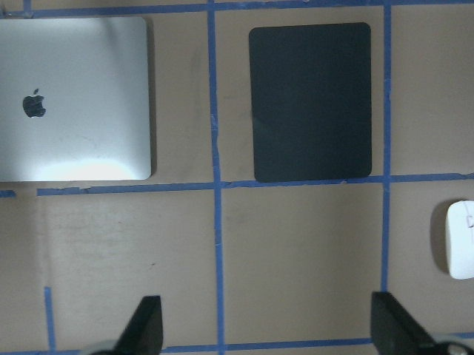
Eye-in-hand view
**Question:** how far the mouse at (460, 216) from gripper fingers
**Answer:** 44.2 cm.

